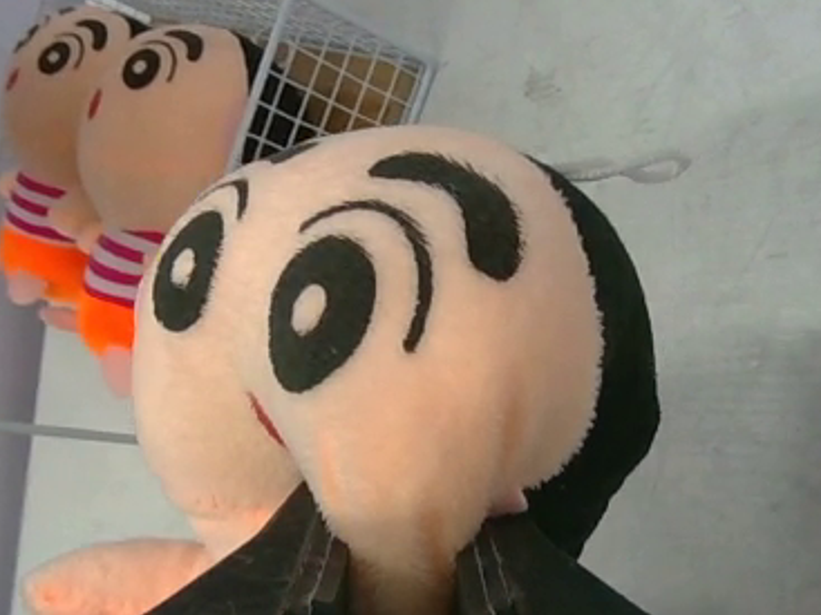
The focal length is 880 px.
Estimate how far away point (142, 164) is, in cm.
38.1
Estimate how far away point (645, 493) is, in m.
0.288
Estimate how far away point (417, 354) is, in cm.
10.6
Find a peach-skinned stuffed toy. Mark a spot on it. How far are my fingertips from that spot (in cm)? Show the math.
Where the fingertips would meet: at (389, 477), depth ~ 14.9 cm
Peach-skinned stuffed toy: at (65, 50), depth ~ 47.7 cm
Ahead = object depth - fingertip depth = 47.7 - 14.9 = 32.8 cm
Right of the fingertips ~ -18.3 cm
Down from the fingertips ~ -19.1 cm
Straight-line distance = sqrt(ahead**2 + right**2 + down**2) = sqrt(32.8**2 + (-18.3)**2 + (-19.1)**2) = 42.1 cm
